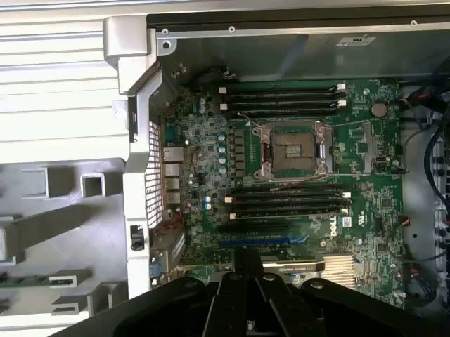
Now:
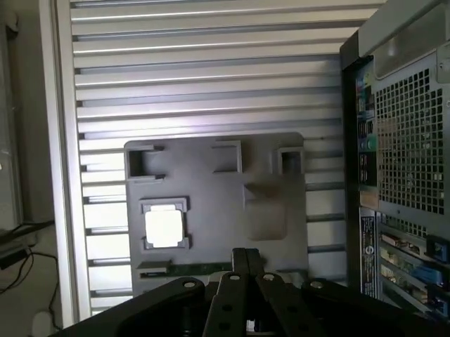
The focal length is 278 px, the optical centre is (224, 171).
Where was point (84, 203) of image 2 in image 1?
out of view
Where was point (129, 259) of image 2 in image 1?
out of view
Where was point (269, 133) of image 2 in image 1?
[93, 158]
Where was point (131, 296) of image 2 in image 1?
out of view
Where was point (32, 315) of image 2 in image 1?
out of view
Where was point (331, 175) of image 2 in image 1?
hidden
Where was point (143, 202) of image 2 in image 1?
out of view
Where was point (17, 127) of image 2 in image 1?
out of view
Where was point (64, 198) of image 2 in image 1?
out of view
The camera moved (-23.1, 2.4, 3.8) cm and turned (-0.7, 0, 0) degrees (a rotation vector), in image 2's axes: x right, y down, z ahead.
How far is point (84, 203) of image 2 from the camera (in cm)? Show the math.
Match in image 1: out of view, so can't triangulate
Depth by eye ≈ 33.9 cm
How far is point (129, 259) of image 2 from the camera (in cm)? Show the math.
Match in image 1: out of view, so can't triangulate
Depth by eye ≈ 33.9 cm
